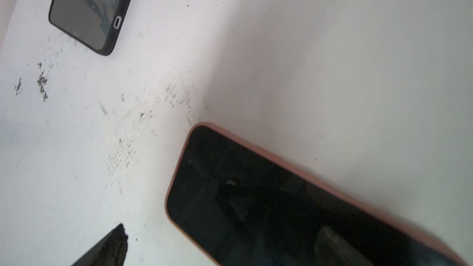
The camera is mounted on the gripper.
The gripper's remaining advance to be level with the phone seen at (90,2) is 20cm.
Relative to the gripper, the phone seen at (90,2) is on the left.
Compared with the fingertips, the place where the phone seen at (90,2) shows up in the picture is higher.
